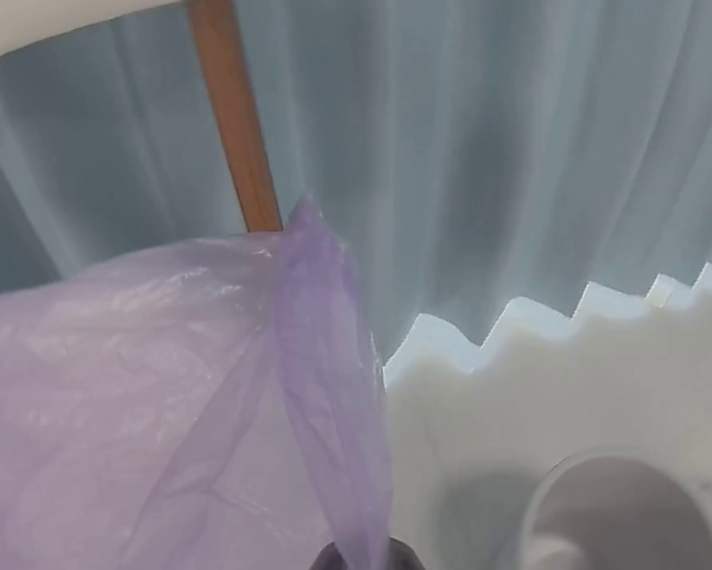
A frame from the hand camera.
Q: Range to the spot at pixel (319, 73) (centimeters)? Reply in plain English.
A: In this image, the depth of the spot at pixel (319, 73) is roughly 41.6 cm.
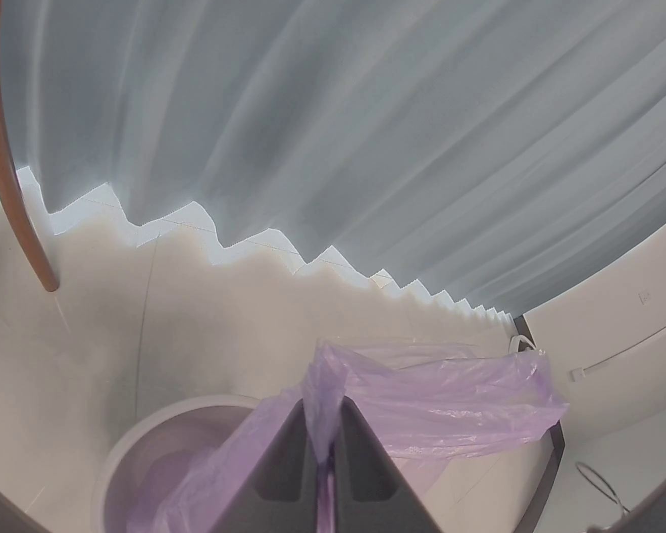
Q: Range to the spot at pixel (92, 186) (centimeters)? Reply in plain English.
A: In this image, the depth of the spot at pixel (92, 186) is roughly 36.2 cm.
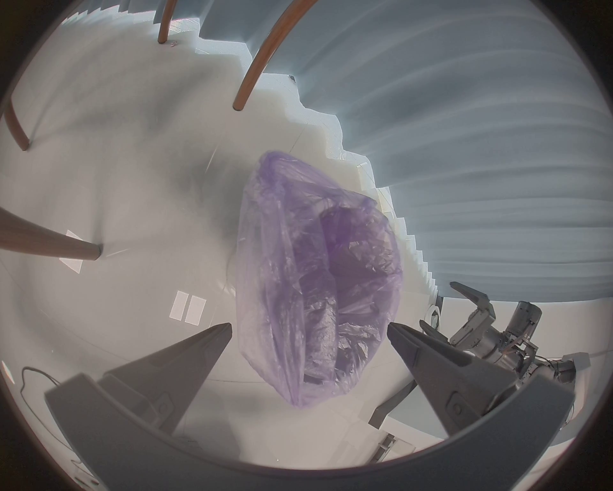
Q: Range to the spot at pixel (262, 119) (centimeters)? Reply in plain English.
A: In this image, the depth of the spot at pixel (262, 119) is roughly 35.2 cm.
